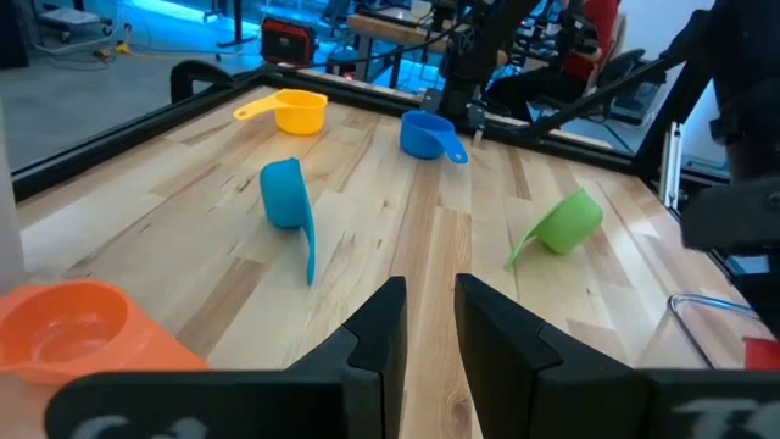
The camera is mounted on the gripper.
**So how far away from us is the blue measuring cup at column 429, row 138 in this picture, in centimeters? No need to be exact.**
57 centimeters.

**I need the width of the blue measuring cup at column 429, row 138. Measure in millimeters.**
87 millimeters.

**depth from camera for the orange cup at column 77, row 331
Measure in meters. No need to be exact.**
0.24 meters.

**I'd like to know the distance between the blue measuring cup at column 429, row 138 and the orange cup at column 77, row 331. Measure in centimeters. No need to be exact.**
46 centimeters.

